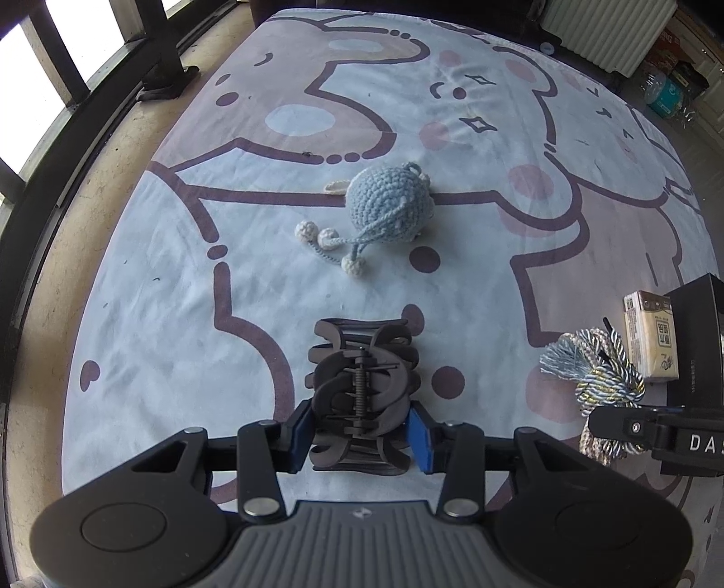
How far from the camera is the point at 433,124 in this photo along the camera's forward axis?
26.4 cm

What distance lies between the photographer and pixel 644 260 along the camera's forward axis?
248mm

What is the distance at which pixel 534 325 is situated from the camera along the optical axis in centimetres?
22.0

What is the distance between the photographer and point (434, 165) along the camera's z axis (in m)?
0.249

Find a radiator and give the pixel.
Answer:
(602, 32)

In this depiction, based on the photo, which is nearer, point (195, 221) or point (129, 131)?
point (195, 221)

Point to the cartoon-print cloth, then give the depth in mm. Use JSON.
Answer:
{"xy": [203, 253], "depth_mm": 223}

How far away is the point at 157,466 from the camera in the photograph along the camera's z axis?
0.246 feet

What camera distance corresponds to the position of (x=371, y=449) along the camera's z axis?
152 millimetres

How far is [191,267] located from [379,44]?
35.2 cm

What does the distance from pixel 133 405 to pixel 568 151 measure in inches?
18.17

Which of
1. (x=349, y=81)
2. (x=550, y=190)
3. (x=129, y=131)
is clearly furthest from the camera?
(x=129, y=131)

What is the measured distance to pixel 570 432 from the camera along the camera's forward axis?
8.00 inches

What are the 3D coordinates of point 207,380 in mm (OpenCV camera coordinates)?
(-99, 32, 200)

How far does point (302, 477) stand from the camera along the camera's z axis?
18.9 cm

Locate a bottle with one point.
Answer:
[663,92]

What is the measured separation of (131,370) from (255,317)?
0.103m

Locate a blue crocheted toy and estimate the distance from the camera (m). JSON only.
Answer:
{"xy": [387, 203], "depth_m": 0.184}

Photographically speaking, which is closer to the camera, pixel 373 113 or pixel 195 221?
pixel 195 221

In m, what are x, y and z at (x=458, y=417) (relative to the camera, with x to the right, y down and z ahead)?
(0.062, 0.054, 0.202)
